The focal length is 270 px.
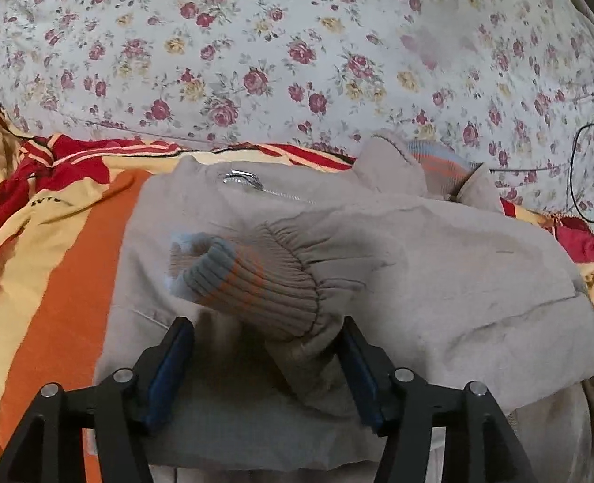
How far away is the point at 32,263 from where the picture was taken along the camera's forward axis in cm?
13.6

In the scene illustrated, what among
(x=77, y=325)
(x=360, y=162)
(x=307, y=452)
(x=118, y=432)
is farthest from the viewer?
(x=360, y=162)

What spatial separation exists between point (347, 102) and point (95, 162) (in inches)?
11.15

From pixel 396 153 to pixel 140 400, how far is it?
0.27m

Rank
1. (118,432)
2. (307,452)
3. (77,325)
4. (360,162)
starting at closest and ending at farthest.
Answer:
1. (118,432)
2. (307,452)
3. (77,325)
4. (360,162)

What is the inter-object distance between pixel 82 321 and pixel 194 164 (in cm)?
13.1

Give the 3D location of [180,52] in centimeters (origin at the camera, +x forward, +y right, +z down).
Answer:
(22.6, -12.0, -21.0)

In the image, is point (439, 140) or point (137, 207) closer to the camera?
point (137, 207)

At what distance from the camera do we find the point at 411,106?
258 mm

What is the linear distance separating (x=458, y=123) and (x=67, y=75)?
1.644 feet

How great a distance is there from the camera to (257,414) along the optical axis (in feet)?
0.29

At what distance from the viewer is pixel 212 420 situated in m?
0.08

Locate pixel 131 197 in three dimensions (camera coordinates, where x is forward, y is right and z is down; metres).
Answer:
(0.208, -0.146, -0.041)

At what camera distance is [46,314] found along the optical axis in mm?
120

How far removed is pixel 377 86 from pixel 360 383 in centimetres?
28.0

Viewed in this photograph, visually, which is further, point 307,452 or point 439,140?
point 439,140

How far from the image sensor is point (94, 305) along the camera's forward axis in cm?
13.4

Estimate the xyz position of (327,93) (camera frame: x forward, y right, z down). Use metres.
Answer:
(0.253, 0.035, -0.153)

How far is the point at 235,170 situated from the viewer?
189 mm

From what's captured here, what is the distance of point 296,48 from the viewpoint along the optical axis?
234 mm

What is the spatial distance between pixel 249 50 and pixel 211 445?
0.32m

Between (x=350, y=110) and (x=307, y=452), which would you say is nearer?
(x=307, y=452)

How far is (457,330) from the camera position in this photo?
0.13 metres
